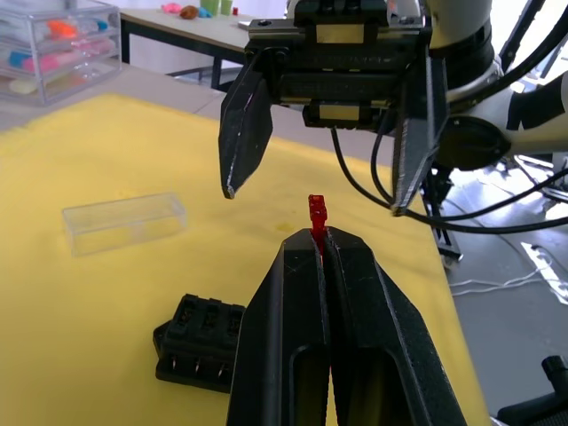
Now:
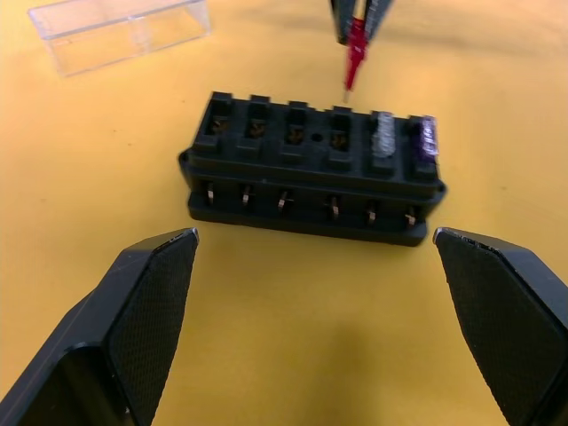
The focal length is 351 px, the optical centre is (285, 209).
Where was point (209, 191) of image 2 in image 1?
[174, 361]
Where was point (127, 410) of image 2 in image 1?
on the gripper
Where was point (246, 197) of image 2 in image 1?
[197, 366]
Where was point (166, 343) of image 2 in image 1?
on the gripper
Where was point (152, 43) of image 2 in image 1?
[143, 236]
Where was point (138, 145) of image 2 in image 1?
[124, 316]
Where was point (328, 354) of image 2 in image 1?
out of view
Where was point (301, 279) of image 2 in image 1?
out of view
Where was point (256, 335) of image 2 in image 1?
out of view
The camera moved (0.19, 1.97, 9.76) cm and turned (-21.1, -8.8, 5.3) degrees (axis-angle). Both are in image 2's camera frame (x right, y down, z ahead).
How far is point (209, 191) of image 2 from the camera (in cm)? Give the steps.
In image 1: (174, 361)
Lens distortion: small
Without the rotation = (174, 361) rotated by (21.1, 8.8, -5.3) degrees = (245, 227)
Shift in x = 245 - 209 = 36 px
Pixels from centre = 245 - 285 = -40 px
Depth = (focal length · move right - pixels from centre · move ahead) / shift = (351 · 0.19 - (-40) · 9.76) / 36 = (66.69 - (-390.4)) / 36 = 457.09 / 36 = 12.7 cm
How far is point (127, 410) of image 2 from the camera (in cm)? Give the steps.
In image 1: it moves with the camera, so can't triangulate
Depth by eye ≈ 6.2 cm
